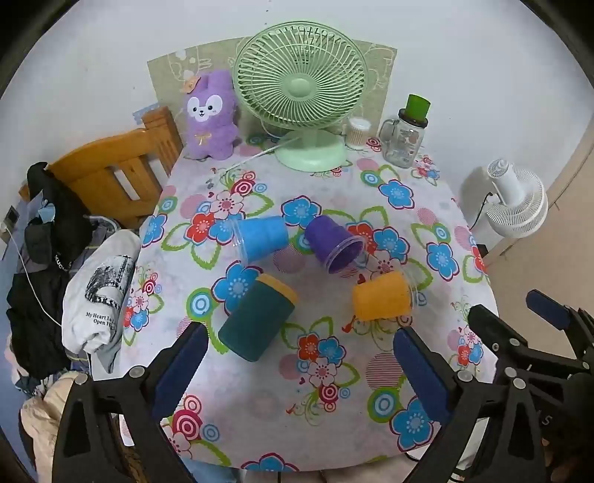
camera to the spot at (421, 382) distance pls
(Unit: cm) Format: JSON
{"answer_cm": 7.6}
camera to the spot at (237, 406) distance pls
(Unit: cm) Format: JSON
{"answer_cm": 26.2}
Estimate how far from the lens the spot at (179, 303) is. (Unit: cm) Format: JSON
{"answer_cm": 33.2}
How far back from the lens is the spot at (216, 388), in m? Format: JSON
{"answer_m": 0.273}
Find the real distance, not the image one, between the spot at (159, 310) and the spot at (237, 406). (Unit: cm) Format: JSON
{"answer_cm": 19.9}
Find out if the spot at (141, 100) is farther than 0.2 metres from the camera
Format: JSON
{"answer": true}
